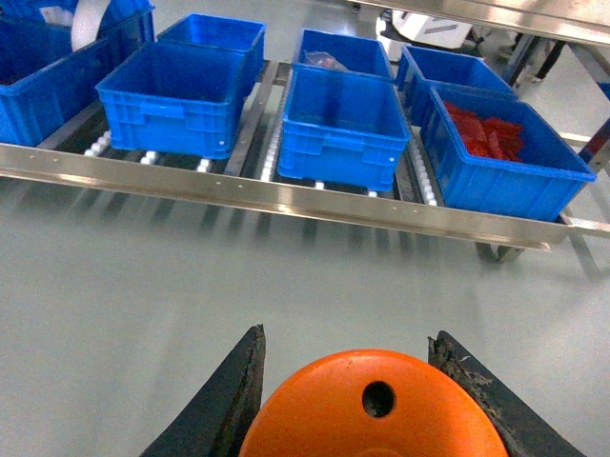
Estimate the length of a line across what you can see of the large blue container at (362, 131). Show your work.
Real size ≈ 32.0 cm
Edges: (283, 119), (409, 138)
Size in pixels = sqrt((409 - 283)^2 + (138 - 119)^2) = 127 px
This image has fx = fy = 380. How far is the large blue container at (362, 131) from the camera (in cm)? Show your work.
Depth = focal length * real size / size in pixels = 380 * 32.0 / 127 = 95.7 cm
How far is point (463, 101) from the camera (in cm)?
135.1
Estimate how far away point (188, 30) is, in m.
1.587
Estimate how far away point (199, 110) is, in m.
0.962
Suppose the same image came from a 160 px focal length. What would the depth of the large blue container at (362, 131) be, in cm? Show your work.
Depth = focal length * real size / size in pixels = 160 * 32.0 / 127 = 40.3 cm
